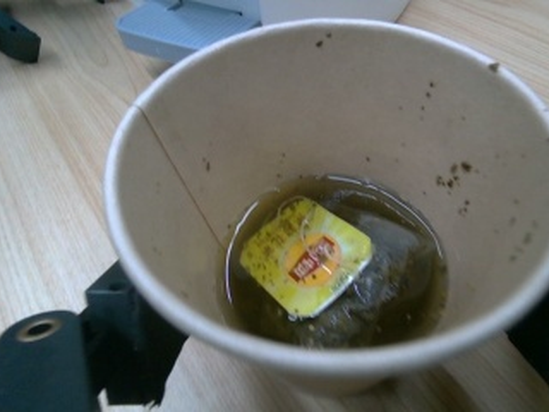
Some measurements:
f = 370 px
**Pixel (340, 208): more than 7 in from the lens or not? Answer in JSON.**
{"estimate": false}

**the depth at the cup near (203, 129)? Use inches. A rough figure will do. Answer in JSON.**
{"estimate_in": 3}

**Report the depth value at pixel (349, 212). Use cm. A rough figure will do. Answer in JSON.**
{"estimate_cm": 9}

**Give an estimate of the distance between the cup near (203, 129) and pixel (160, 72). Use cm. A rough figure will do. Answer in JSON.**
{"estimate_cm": 16}

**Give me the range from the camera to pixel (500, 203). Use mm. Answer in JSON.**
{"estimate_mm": 66}

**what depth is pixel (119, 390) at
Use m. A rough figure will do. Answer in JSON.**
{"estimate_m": 0.07}

